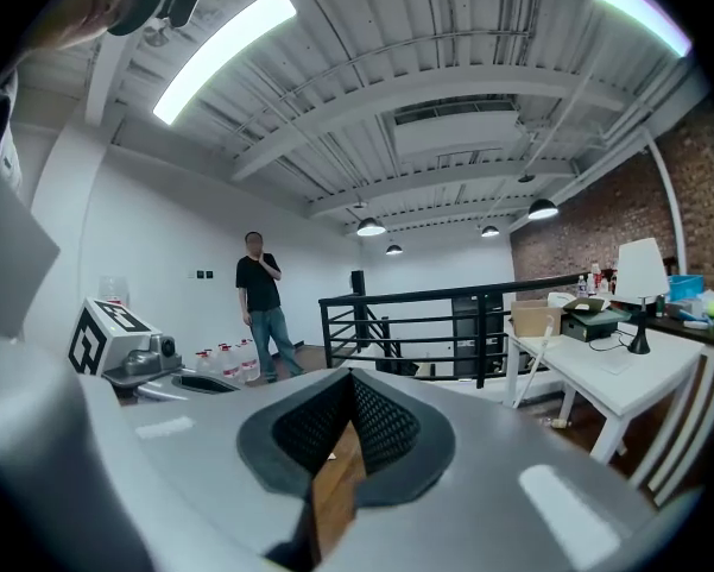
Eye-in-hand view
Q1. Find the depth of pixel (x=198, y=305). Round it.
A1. 167 centimeters

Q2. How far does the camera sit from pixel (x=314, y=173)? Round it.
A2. 266 centimeters

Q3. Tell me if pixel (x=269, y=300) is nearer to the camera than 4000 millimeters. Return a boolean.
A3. True

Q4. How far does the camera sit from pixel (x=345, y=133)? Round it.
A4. 187 centimeters

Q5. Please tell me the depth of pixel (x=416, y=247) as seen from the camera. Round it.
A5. 631 centimeters

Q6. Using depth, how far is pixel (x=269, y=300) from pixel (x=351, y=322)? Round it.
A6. 99 centimeters

